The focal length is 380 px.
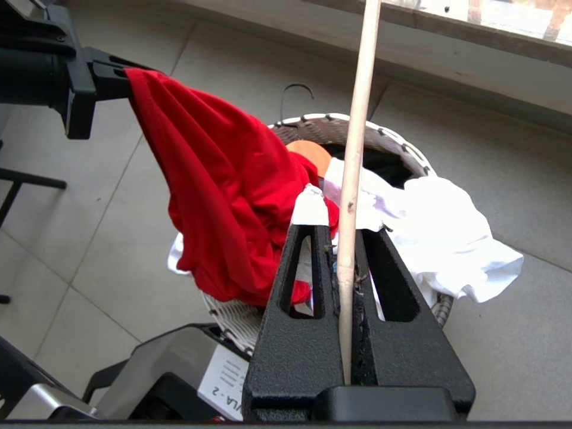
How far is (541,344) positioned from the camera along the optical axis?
24.64 inches

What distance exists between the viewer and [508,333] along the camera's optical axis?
65.6 cm

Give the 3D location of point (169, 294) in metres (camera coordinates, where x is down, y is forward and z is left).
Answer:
(0.201, 0.988, 0.293)

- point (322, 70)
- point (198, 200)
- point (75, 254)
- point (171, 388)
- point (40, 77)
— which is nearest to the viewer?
point (40, 77)

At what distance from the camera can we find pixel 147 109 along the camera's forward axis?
33.1 cm

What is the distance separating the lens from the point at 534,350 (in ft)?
2.071

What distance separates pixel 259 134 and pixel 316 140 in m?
0.165

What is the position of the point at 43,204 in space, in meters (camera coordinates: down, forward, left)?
(-0.032, 1.224, 0.752)

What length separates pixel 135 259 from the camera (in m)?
1.046

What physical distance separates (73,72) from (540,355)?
2.479 ft

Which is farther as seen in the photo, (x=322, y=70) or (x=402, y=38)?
(x=322, y=70)

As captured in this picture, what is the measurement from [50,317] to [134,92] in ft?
3.537

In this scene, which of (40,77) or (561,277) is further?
(561,277)

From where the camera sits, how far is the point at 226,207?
39.7 cm

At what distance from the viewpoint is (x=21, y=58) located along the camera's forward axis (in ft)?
0.899

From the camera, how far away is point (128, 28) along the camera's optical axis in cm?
118.0

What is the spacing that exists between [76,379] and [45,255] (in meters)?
0.378

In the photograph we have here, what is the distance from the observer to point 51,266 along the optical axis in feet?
3.846

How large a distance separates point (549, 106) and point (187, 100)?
579 millimetres

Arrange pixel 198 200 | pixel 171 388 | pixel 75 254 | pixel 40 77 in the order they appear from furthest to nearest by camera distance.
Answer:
pixel 75 254
pixel 171 388
pixel 198 200
pixel 40 77

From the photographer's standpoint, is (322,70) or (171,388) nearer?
(171,388)

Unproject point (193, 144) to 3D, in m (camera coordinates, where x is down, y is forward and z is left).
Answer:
(-0.067, 0.372, 0.087)

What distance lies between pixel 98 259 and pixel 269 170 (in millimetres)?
867
